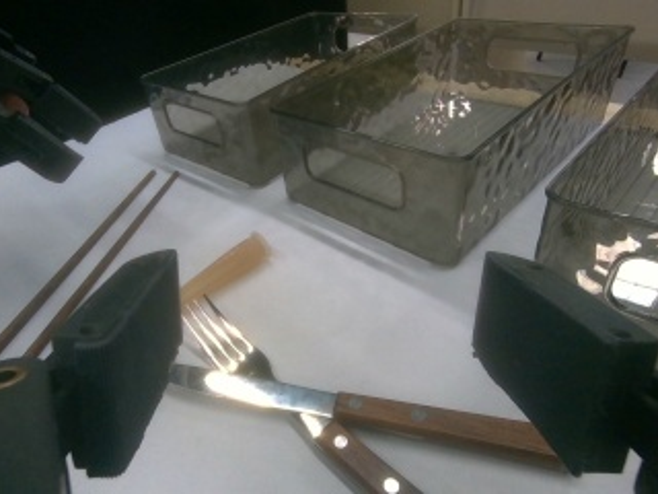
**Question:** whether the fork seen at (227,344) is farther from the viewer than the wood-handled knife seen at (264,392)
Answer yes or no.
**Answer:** yes

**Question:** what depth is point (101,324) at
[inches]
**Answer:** 2.6 in

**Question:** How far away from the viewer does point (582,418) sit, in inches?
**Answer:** 2.9 in

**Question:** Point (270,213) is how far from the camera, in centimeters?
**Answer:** 35.1 cm

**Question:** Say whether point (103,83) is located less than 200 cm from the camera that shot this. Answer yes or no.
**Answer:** yes

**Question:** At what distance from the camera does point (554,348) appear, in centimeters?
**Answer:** 7.9 cm

